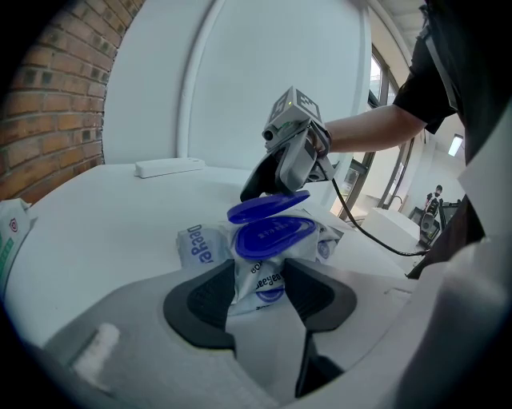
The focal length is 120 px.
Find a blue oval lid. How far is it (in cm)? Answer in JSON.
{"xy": [268, 207], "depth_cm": 11.5}
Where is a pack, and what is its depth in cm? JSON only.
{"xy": [200, 244], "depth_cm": 10.7}
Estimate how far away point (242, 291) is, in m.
0.09
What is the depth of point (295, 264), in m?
0.08
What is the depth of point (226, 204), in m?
0.24
